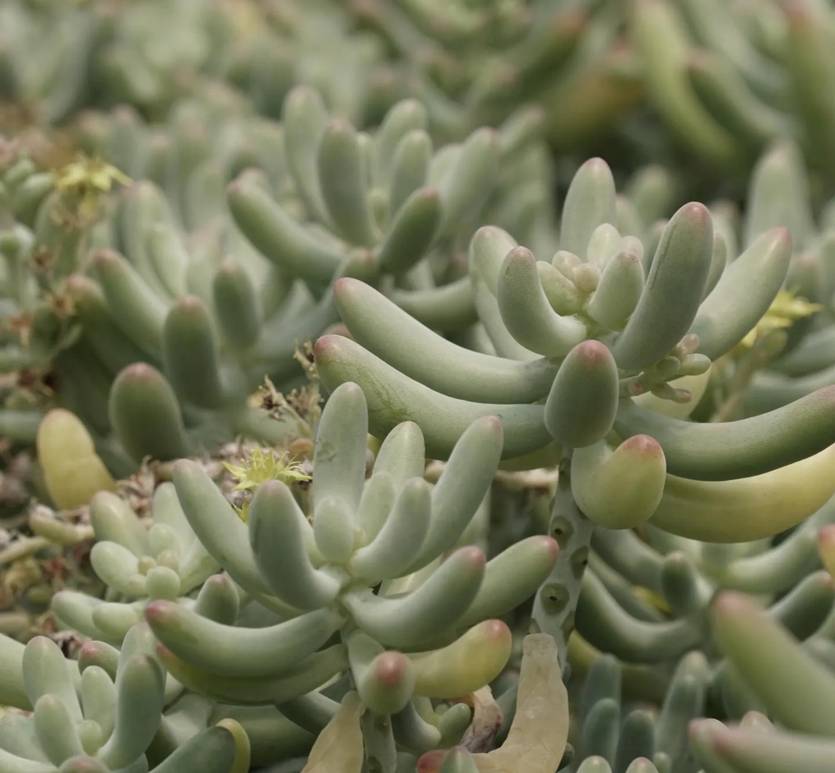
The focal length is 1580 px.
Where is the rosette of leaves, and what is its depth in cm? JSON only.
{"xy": [354, 584], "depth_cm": 21.8}
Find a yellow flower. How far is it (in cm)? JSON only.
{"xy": [264, 472], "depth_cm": 23.5}
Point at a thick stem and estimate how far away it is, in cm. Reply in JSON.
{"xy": [565, 566], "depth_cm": 23.8}
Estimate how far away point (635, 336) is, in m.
0.225
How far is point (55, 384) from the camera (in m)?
0.312
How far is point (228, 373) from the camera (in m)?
0.302
